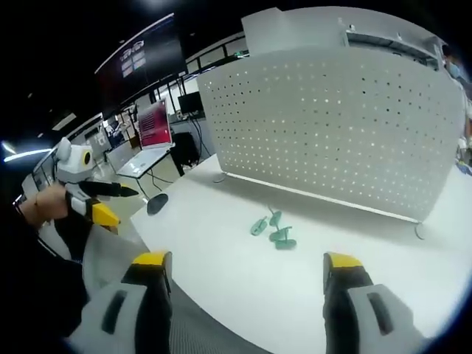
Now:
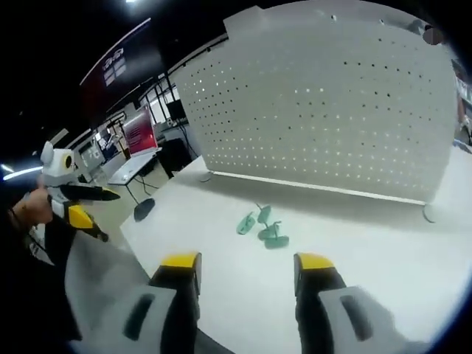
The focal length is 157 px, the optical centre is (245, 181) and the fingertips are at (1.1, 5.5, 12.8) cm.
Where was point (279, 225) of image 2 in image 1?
[289, 229]
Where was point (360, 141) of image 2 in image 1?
[367, 153]
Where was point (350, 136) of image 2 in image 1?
[358, 148]
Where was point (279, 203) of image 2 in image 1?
[289, 209]
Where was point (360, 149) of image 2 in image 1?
[367, 160]
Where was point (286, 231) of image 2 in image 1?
[294, 236]
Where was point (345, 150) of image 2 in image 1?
[352, 160]
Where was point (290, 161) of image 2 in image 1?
[301, 170]
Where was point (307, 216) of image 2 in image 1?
[314, 224]
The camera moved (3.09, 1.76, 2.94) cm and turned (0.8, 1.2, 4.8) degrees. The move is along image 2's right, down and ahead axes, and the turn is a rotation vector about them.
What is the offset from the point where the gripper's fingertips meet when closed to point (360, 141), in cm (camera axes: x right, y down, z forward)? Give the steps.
Same point in image 1: (367, 153)
Lens distortion: too large to triangulate
Estimated depth ≈ 22.9 cm
Right of the camera ≈ 21.7 cm
Down from the camera ≈ -7.5 cm
Offset = (right, down, depth) − fingertips = (21.7, -7.5, 22.9) − (1.1, 5.5, 12.8) = (20.6, -13.0, 10.1) cm
If I closed now, would that point be between the fingertips? no
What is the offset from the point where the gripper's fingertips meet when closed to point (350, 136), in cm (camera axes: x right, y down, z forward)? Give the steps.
Same point in image 1: (358, 148)
Lens distortion: too large to triangulate
Estimated depth ≈ 23.6 cm
Right of the camera ≈ 19.8 cm
Down from the camera ≈ -8.5 cm
Offset = (right, down, depth) − fingertips = (19.8, -8.5, 23.6) − (1.1, 5.5, 12.8) = (18.7, -14.0, 10.8) cm
If I closed now, would that point be between the fingertips? no
